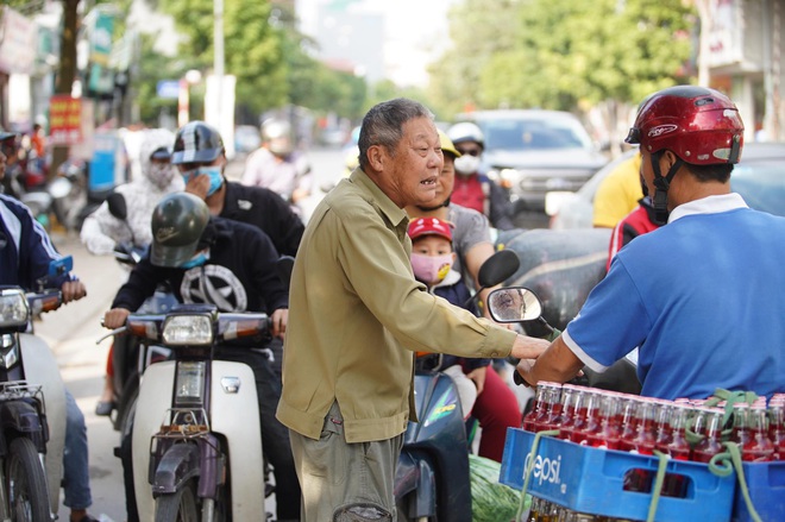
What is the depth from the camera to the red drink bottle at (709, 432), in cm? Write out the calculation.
Edges: (717, 409), (704, 462)
Actual size across the view ≈ 12.4 cm
Apparent size = √((717 - 704)² + (462 - 409)²) = 55 px
Focal length ≈ 1190 px
Depth = focal length × actual size / apparent size = 1190 × 12.4 / 55 = 268.3 cm
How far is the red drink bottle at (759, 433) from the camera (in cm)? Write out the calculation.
Edges: (757, 406), (757, 461)
Actual size across the view ≈ 12.4 cm
Apparent size = 461 - 406 = 55 px
Depth = focal length × actual size / apparent size = 1190 × 12.4 / 55 = 268.3 cm
